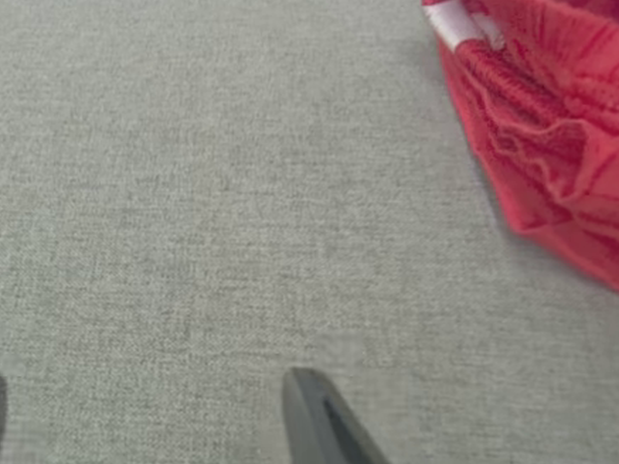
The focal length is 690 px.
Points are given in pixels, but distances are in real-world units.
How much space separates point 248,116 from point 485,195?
78 millimetres

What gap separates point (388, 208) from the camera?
208 mm

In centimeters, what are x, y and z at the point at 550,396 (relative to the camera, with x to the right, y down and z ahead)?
(5.4, 3.8, 16.9)

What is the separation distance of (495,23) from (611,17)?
0.106ft

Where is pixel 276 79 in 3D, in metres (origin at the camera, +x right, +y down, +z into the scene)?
(-0.012, -0.053, 0.259)

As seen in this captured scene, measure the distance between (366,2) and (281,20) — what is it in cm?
4.1

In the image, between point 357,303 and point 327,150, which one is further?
point 327,150

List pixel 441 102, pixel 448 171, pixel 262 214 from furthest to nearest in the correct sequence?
1. pixel 441 102
2. pixel 448 171
3. pixel 262 214

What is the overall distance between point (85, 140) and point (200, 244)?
6.2 centimetres

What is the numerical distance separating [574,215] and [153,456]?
119mm

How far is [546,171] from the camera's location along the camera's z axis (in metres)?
0.20

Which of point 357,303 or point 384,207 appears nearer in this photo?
point 357,303

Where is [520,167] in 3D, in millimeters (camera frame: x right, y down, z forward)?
(58, -17, 219)

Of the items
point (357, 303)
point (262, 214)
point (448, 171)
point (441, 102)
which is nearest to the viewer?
point (357, 303)

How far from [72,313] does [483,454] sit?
10.3 cm

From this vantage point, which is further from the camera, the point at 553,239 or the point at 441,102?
the point at 441,102

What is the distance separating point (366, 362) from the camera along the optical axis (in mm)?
169

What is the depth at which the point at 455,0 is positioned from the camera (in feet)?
0.83

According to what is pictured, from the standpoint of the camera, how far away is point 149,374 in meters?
0.16

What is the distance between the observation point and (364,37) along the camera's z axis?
0.29 m

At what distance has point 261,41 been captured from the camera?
282 mm

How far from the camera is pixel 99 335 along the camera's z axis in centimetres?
16.5

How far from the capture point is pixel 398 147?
23.0 cm
